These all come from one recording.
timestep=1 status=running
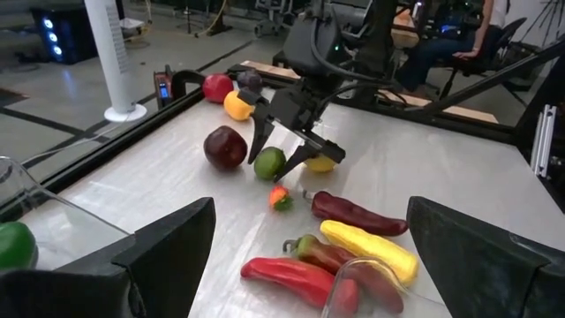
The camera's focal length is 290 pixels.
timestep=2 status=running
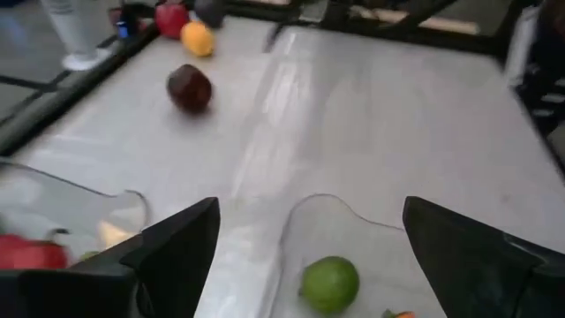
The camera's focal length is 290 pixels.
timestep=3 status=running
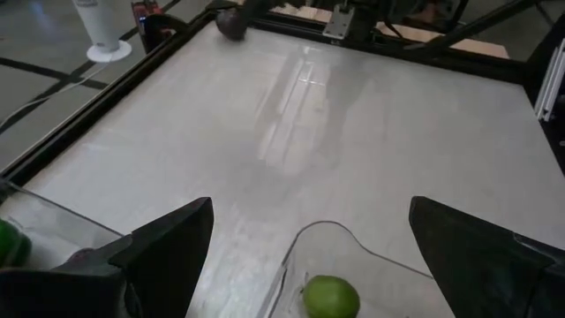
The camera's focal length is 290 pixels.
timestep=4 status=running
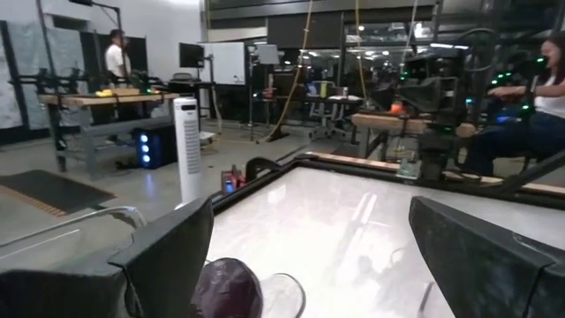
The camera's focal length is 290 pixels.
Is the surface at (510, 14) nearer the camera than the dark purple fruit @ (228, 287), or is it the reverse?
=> the dark purple fruit @ (228, 287)
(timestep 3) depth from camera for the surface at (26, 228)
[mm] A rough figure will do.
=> 324 millimetres
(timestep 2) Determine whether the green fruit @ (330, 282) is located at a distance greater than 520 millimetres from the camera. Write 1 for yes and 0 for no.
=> 0
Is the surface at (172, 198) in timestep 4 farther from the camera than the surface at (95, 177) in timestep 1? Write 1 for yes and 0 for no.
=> 1
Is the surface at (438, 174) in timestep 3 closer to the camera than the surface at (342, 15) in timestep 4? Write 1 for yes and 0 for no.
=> 1
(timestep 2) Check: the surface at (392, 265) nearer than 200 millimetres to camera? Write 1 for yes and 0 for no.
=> 0
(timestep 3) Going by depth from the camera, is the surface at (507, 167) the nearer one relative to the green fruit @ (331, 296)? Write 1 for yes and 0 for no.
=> 0
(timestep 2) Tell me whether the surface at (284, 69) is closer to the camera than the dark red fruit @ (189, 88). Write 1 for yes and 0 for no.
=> 0
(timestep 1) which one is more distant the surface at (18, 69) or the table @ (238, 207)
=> the surface at (18, 69)
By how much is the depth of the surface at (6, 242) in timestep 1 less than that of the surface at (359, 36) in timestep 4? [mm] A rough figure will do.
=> 3923 millimetres
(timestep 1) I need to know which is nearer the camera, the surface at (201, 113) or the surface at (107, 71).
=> the surface at (201, 113)
